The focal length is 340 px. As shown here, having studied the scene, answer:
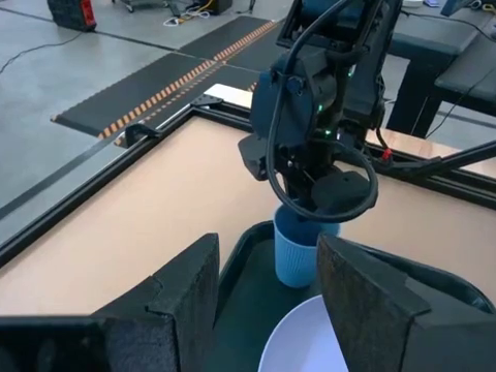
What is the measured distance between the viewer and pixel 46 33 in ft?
12.64

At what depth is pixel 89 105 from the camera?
2704 millimetres

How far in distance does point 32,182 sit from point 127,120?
83.3 centimetres

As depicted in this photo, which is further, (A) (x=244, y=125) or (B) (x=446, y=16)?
(B) (x=446, y=16)

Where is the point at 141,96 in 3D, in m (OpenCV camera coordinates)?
(-0.920, -0.766, 2.847)

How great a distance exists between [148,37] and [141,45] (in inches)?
9.89

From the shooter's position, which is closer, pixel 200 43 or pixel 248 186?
pixel 248 186

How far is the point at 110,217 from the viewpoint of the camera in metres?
0.58

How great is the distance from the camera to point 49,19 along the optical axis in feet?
13.71

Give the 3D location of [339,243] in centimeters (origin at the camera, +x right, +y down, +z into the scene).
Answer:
(2.6, 1.7, 9.8)

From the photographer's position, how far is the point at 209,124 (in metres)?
0.83

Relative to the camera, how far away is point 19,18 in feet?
13.72

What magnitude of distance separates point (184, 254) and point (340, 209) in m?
0.27

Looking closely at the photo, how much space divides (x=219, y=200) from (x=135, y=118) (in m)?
2.19

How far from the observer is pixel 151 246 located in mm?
547

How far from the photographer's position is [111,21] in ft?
13.94

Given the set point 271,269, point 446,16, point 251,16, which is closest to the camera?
point 271,269
